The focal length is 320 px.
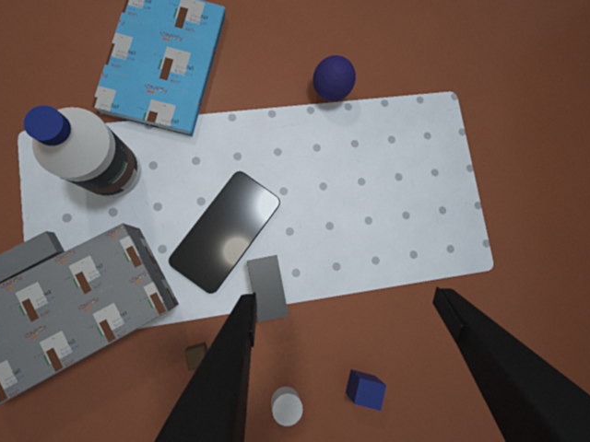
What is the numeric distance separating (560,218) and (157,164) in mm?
562

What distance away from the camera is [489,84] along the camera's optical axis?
19.48 inches

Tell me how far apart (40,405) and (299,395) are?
0.970ft

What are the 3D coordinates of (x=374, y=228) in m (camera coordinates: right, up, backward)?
(0.104, -0.011, -0.437)

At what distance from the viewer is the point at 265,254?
40.9 centimetres

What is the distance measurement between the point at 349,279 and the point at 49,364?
339 millimetres

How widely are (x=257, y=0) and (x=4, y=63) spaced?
1.110 ft

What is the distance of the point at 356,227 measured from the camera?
0.43 m

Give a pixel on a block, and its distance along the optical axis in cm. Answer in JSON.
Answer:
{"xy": [267, 287], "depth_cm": 37.1}

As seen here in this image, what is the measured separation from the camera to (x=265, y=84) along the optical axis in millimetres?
438

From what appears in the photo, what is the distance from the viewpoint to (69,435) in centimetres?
34.9

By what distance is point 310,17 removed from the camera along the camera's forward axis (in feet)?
1.51

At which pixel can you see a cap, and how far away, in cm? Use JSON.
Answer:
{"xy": [286, 406], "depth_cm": 37.1}

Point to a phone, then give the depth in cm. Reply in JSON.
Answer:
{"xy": [224, 232], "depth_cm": 39.6}

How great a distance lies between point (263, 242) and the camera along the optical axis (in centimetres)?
41.1

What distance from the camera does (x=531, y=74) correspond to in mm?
508

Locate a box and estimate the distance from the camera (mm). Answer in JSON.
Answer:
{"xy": [55, 314], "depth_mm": 309}

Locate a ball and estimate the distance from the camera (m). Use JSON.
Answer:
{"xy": [334, 78], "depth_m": 0.399}

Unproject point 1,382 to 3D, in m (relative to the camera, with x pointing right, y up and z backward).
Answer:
(-0.283, -0.156, -0.294)

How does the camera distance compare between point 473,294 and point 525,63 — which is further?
point 525,63

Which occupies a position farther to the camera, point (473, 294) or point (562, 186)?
point (562, 186)

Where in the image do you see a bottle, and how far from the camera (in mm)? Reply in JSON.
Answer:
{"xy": [82, 150], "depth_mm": 280}
